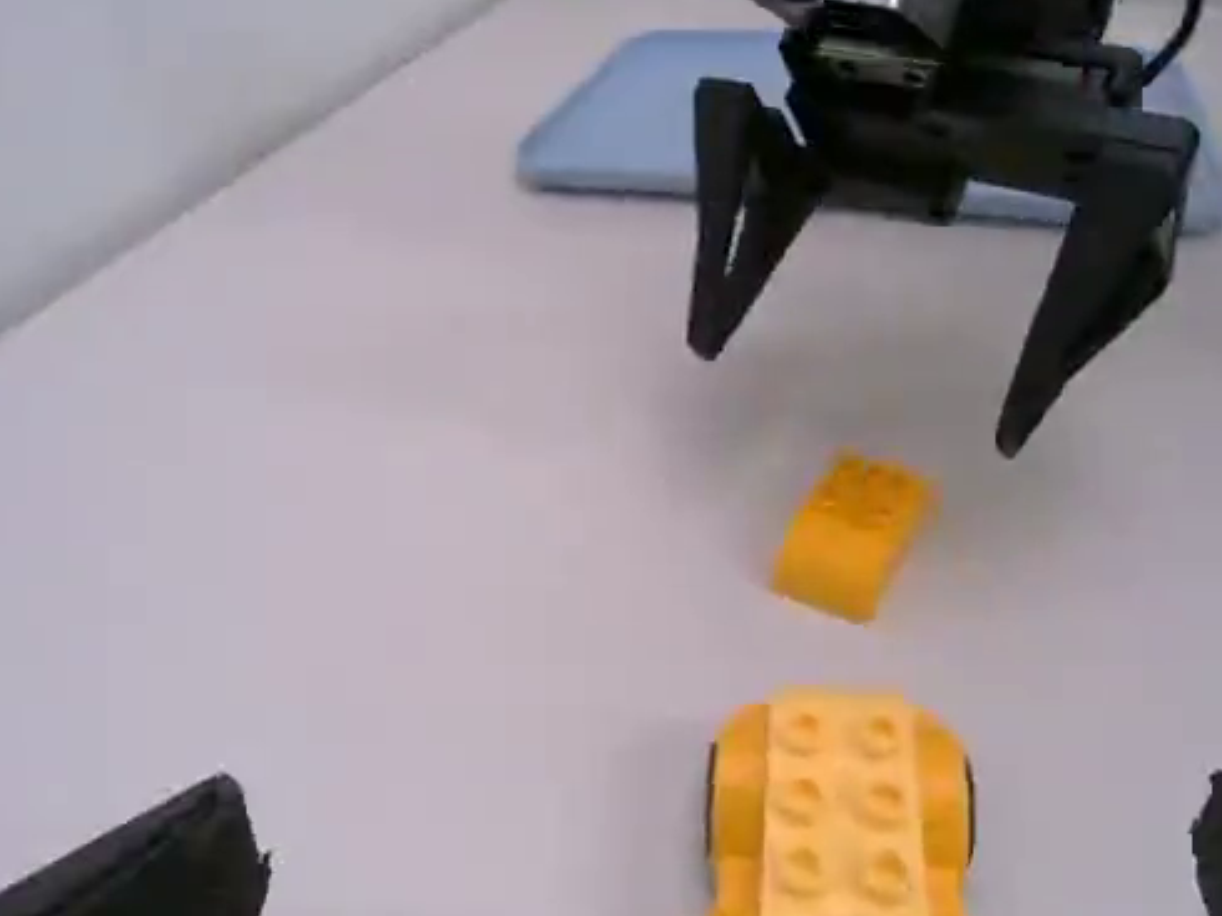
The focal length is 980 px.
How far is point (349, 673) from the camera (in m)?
0.276
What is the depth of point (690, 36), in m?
0.748
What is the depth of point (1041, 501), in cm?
32.7
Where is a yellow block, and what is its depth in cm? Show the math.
Location: (862, 516)
Opposite edges: (813, 607), (888, 466)
Size in the image = sqrt((888 - 813)**2 + (607 - 466)**2) = 160 px
Physical size ~ 5.1 cm
Distance = focal length * physical size / size in the image = 980 * 5.1 / 160 = 31.2 cm
